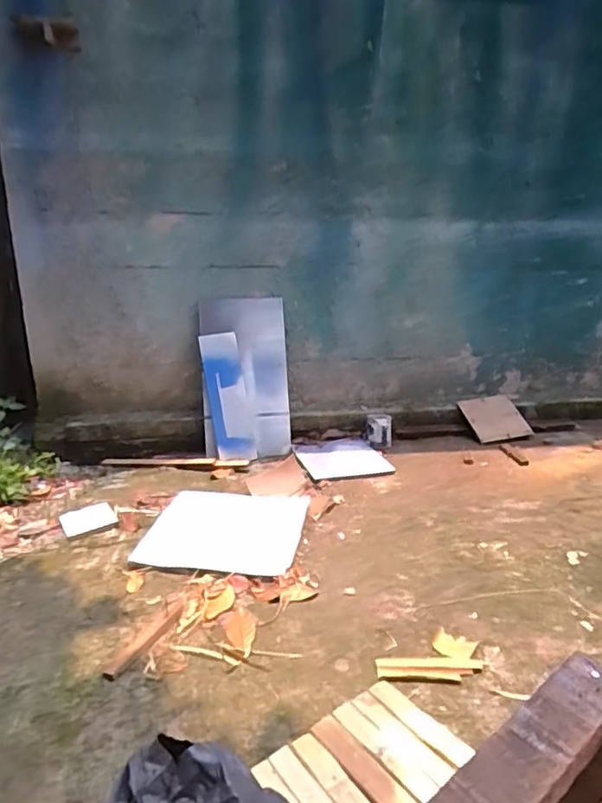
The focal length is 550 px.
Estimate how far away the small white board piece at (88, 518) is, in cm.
177.4
